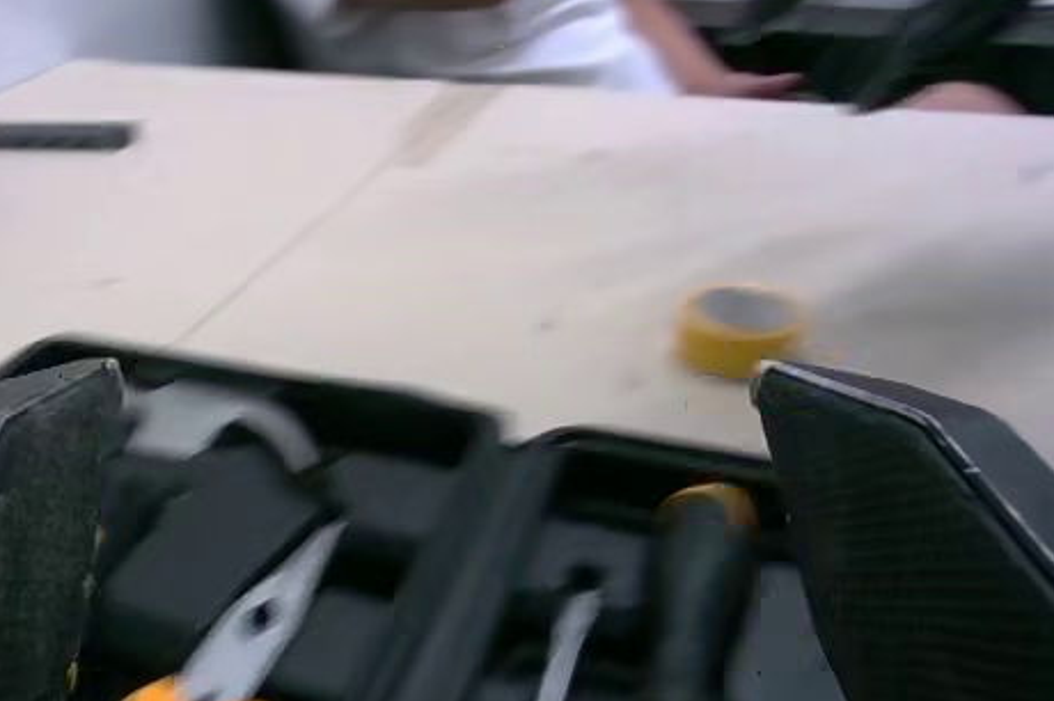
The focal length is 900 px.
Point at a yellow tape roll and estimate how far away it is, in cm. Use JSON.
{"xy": [732, 326], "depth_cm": 34.5}
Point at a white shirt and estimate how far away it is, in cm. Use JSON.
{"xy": [560, 33], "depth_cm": 89.2}
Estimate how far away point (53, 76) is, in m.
0.822
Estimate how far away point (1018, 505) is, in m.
0.064
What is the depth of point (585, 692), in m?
0.208
